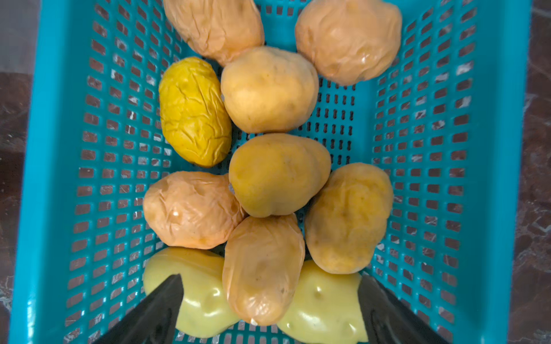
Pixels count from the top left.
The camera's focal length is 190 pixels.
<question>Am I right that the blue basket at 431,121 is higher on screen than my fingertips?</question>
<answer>yes</answer>
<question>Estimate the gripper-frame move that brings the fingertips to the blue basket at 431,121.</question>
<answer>right: 117 mm, up: 57 mm, forward: 81 mm</answer>
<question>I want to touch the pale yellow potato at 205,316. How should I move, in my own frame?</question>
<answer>left: 50 mm, down: 70 mm, forward: 24 mm</answer>
